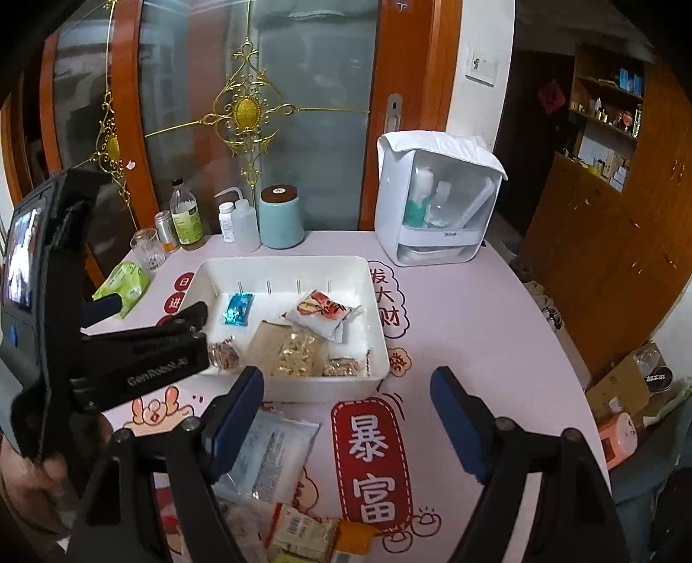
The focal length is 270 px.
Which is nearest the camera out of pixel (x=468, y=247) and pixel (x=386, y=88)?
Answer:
pixel (x=386, y=88)
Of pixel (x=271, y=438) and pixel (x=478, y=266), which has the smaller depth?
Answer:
pixel (x=271, y=438)
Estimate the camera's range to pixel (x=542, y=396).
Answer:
14.3 in
